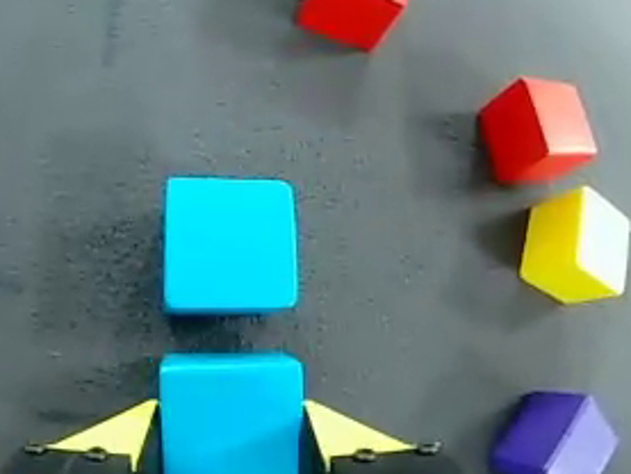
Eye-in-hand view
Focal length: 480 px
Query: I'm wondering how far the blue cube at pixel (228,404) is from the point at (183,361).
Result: Just about 1.4 cm.
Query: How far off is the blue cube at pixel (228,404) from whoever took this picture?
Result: Roughly 9.6 cm.
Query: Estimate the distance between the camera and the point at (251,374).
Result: Looks like 9.8 cm.
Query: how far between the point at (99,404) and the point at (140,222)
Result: About 5.4 cm.
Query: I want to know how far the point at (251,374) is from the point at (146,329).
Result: Around 4.4 cm.
